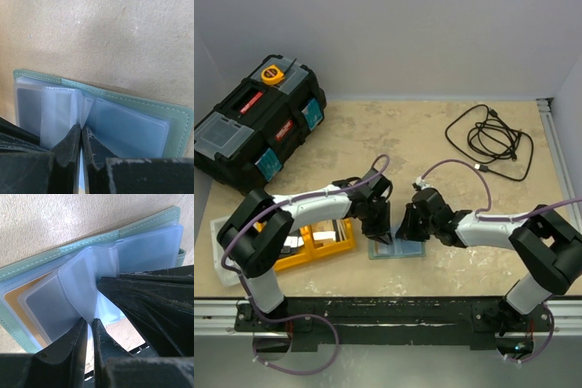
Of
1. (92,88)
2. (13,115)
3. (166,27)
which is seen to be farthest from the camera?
(13,115)

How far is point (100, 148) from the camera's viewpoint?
9.0 cm

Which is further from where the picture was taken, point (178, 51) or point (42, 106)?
point (42, 106)

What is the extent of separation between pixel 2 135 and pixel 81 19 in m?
0.10

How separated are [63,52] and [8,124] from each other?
72mm

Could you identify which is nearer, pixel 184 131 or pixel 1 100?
pixel 184 131

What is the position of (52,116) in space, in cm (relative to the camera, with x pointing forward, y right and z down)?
(15.1, -3.9, 1.7)

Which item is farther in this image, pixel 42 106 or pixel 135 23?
pixel 42 106

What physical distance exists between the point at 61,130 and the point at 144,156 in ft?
0.23

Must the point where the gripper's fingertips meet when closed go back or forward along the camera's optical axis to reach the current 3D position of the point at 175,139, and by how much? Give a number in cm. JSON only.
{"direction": "back", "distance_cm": 2.8}

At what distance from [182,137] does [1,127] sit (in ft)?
0.41

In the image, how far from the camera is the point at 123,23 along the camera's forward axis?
0.12 m

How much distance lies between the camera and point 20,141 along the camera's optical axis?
12.2 centimetres

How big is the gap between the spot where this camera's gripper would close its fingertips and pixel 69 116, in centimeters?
1.7

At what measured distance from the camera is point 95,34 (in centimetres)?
12.7

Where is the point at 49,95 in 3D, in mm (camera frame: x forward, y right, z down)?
(149, -41, -1)

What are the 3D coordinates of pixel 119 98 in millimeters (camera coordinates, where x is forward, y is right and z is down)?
(131, 16, 1)

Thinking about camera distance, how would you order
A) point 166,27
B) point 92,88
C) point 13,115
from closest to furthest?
point 166,27, point 92,88, point 13,115

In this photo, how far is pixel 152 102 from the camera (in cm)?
12.1

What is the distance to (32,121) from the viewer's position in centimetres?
15.8

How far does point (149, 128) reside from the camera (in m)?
0.12

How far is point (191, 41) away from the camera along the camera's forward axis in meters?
0.10

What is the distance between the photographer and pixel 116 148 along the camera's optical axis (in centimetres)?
14.1

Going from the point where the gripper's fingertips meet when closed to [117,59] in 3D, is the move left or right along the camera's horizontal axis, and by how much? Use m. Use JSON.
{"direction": "right", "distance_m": 0.027}

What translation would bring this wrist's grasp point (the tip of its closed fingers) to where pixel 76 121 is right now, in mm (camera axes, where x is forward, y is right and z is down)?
(0, -4, -7)

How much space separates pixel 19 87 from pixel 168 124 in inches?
5.15

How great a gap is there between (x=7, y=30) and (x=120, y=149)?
0.15 meters
